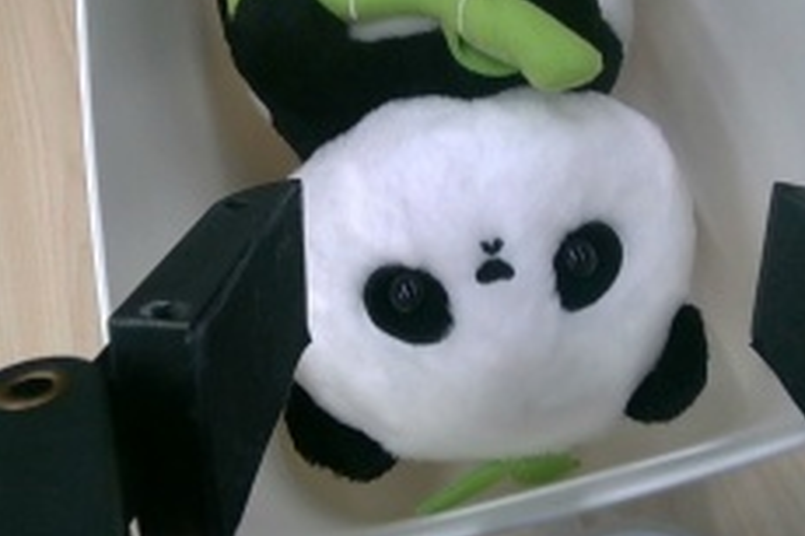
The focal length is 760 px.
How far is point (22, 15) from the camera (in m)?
0.380
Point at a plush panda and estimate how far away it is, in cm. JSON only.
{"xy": [505, 331], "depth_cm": 20.2}
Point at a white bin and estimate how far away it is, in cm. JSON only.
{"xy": [166, 106], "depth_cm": 23.5}
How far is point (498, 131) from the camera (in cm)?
20.7
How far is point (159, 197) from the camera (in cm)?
21.2
